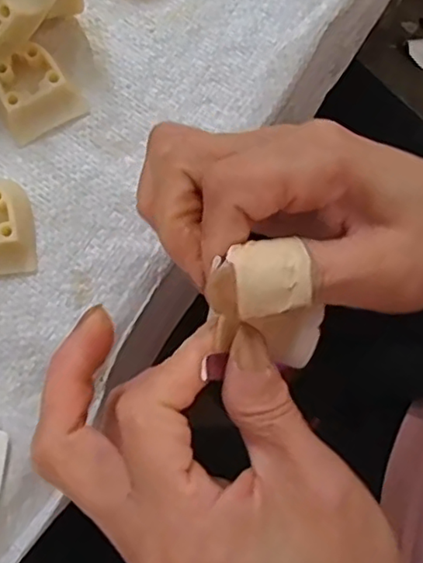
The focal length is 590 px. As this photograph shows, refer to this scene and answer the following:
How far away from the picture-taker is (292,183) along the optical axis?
173 millimetres

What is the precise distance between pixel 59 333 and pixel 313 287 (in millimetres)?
128

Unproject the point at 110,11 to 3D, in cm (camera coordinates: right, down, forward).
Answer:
(-5.1, -13.6, 28.4)

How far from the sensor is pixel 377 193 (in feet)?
0.591

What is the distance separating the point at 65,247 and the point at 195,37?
12.4cm

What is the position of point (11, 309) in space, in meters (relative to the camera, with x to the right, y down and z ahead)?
(-0.089, 0.012, 0.257)

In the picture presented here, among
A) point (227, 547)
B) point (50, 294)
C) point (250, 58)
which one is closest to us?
point (227, 547)

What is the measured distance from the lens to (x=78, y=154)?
0.271 meters

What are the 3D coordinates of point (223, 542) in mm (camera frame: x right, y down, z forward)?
(3, 67, 161)

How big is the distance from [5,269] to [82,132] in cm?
7.5

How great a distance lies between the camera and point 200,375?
0.586 feet

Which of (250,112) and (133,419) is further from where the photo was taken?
(250,112)

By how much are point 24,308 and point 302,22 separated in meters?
0.193

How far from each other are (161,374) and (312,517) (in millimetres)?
57

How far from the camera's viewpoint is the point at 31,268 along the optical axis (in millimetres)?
261

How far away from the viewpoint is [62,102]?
0.885 ft

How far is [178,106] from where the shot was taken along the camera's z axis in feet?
0.922

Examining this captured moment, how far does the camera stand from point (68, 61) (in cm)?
28.0

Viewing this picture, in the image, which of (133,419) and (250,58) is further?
(250,58)

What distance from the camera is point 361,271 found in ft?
0.587

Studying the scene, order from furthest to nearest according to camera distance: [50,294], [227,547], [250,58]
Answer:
[250,58] > [50,294] > [227,547]
